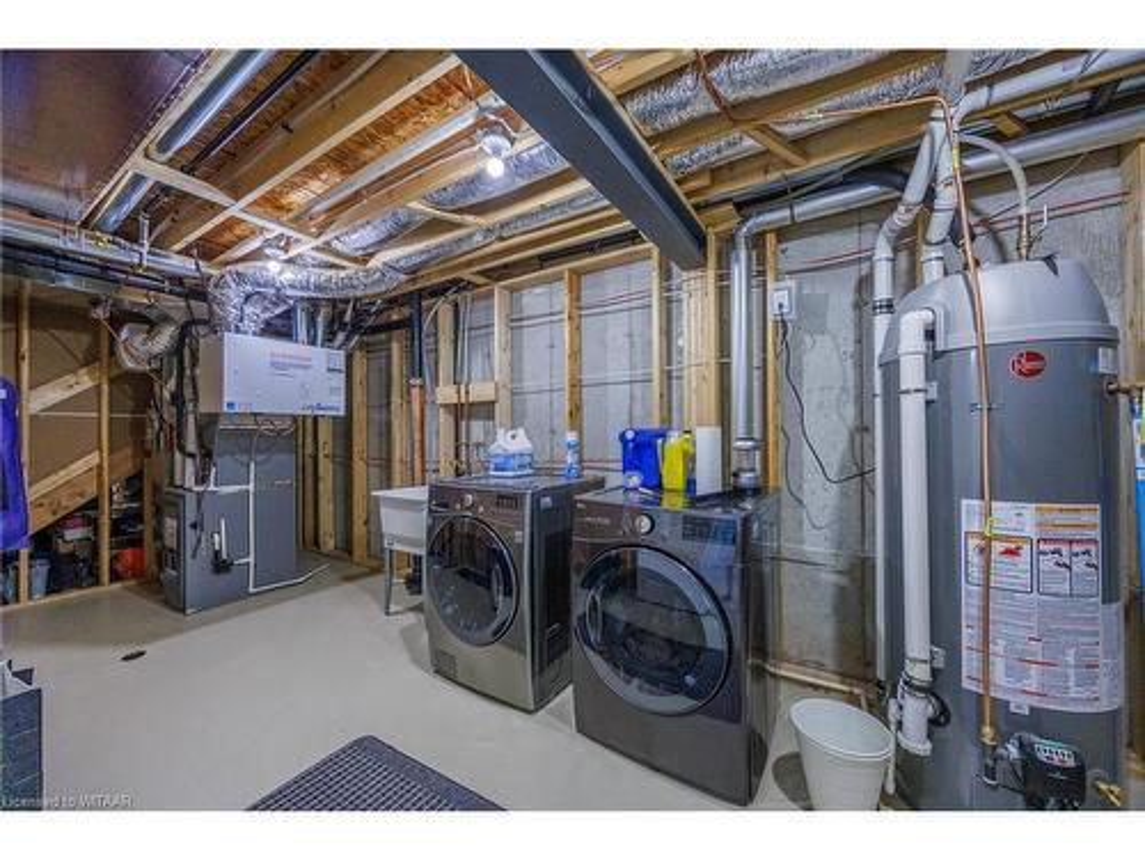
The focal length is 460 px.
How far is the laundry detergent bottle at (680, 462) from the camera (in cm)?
201.0
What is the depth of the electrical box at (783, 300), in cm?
225.0
